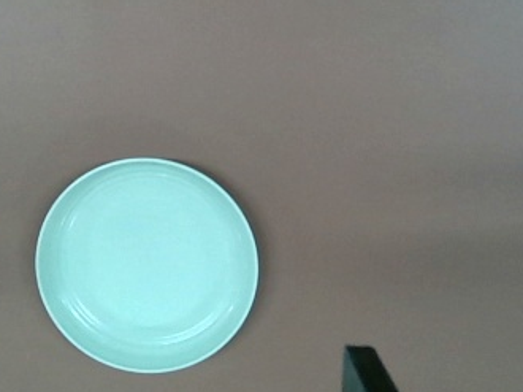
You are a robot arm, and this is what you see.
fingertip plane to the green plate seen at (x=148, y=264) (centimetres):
39
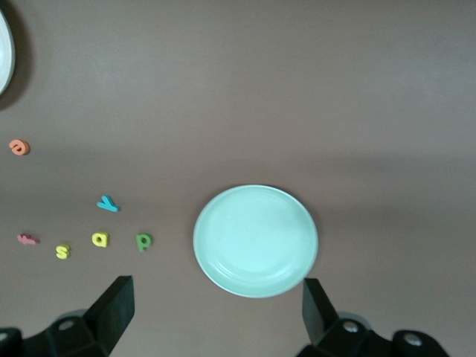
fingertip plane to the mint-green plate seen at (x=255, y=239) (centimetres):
31
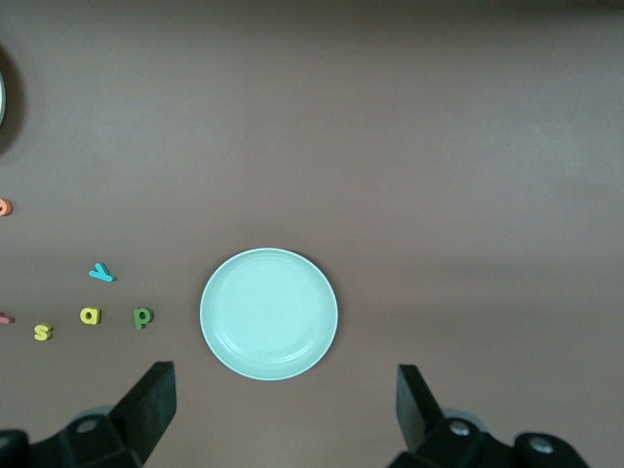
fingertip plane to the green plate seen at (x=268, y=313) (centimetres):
39
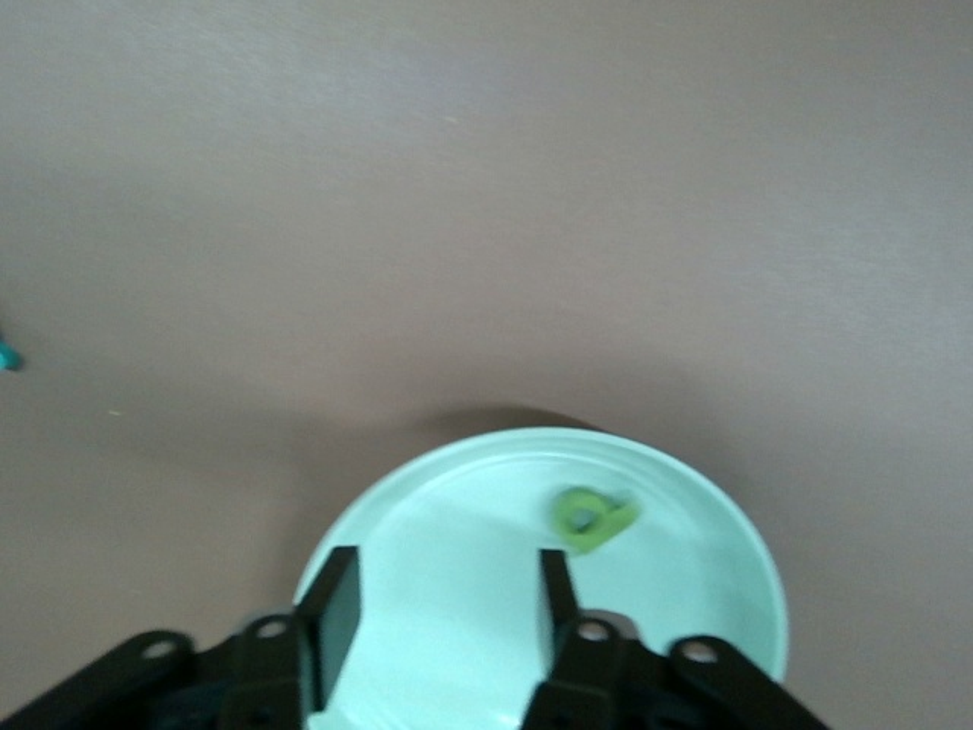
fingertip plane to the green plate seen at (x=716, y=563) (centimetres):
7
